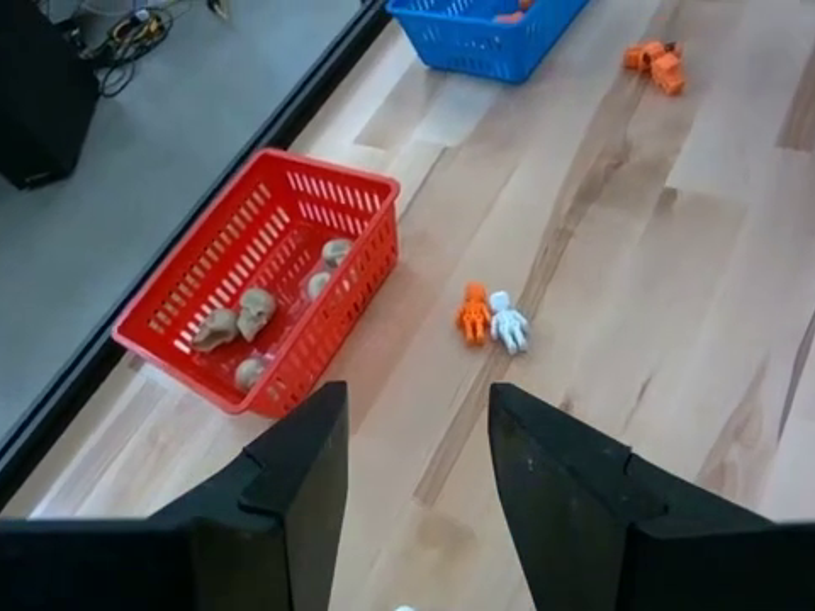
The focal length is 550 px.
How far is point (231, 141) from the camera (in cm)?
194.7
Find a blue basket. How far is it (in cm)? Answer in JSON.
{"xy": [479, 48], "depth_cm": 38.3}
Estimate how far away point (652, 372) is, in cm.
26.4
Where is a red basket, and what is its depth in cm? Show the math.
Location: (299, 202)
Edge pixels: (198, 222), (352, 325)
Apparent size = √((352 − 198)² + (325 − 222)²) = 185 px
Actual size ≈ 11.5 cm
Depth = focal length × actual size ÷ apparent size = 550 × 11.5 ÷ 185 = 34.2 cm
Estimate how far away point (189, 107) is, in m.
2.160
